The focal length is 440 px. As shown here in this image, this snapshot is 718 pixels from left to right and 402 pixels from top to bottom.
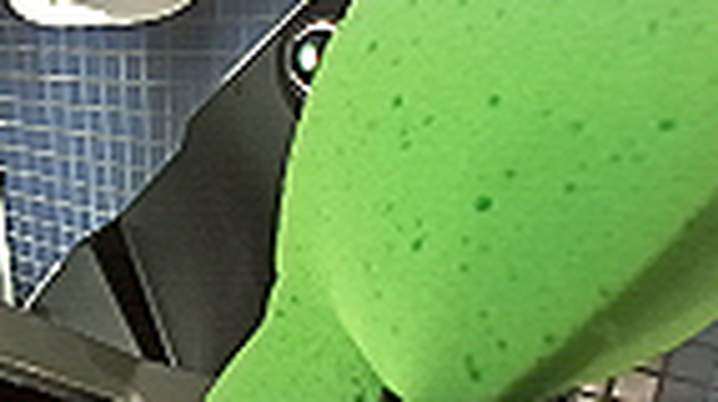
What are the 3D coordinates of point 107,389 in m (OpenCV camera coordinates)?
(-0.169, 0.127, 0.290)

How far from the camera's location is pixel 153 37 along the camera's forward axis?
724 millimetres

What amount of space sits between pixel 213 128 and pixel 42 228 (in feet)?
2.65

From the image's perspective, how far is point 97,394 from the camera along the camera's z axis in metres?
0.29

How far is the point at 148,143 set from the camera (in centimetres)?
77.7

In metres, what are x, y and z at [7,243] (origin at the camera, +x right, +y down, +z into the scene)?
(-0.841, 0.102, 1.023)

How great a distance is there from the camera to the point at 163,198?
48.8 centimetres

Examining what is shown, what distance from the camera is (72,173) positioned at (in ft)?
2.88

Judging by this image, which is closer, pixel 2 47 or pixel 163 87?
pixel 163 87

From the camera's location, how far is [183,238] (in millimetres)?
467

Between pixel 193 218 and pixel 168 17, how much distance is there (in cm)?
42.3

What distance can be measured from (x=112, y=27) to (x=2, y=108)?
1.295 feet

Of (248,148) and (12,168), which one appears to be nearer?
(248,148)

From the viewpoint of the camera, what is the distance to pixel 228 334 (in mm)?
438

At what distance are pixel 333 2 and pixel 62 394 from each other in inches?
12.98

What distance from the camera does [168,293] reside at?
48.8cm

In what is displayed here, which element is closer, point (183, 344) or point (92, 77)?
point (183, 344)

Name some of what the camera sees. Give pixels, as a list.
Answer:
- sponge (519, 178)
